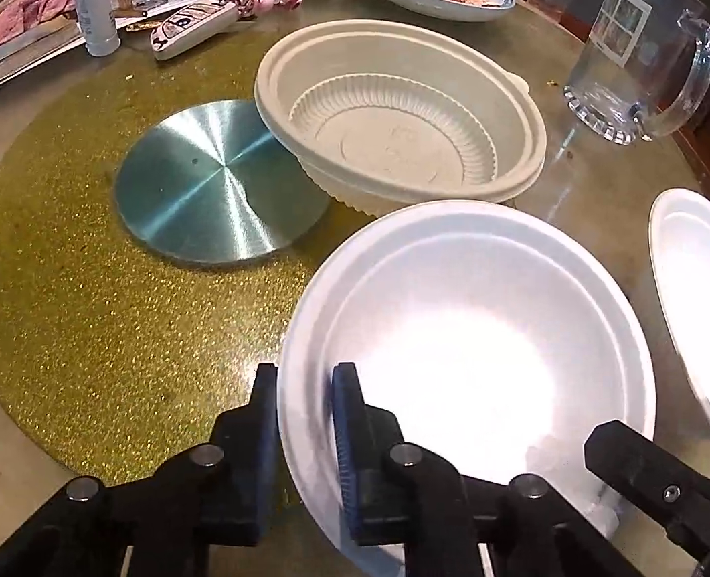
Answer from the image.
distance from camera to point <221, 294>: 179 mm
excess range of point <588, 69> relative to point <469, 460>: 122 mm
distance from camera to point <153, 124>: 220 mm
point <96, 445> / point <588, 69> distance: 405 mm
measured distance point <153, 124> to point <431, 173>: 172 mm
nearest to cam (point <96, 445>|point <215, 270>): point <96, 445>
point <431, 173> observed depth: 225 mm
